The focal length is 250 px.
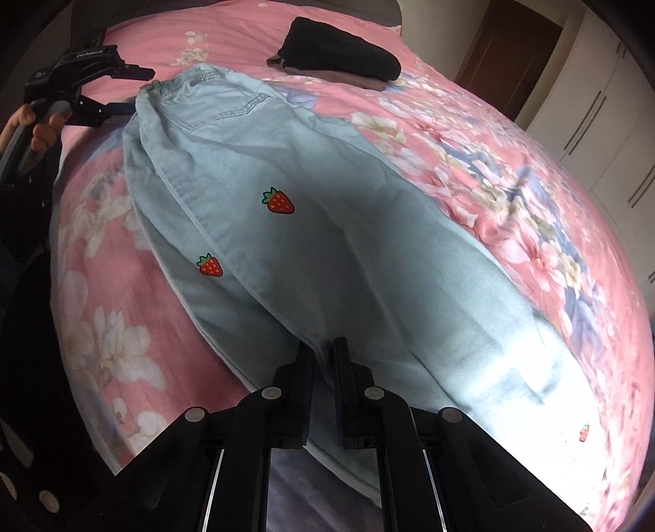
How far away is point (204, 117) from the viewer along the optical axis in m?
0.178

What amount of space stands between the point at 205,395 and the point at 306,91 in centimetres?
39.5

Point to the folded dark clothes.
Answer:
(340, 53)

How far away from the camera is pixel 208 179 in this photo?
0.146 m

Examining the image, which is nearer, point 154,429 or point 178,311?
point 154,429

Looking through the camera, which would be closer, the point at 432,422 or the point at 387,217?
the point at 432,422

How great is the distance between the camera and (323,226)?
14.4cm

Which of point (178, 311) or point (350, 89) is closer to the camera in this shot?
point (178, 311)

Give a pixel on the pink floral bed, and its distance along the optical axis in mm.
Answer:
(471, 135), 358 mm

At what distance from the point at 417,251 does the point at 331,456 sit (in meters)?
0.120

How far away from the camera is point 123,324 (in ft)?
0.312

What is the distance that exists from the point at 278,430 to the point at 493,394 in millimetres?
125

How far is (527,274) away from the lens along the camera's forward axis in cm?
19.2

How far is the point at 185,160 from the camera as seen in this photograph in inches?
5.89

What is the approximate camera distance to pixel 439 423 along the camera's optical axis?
63mm

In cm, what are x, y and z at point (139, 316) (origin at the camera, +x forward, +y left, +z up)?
(9.9, 9.3, -1.8)

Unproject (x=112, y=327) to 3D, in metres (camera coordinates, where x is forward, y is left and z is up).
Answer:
(0.094, 0.112, -0.024)

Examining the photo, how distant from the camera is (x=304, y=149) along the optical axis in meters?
0.180

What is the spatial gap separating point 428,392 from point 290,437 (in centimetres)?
7.5
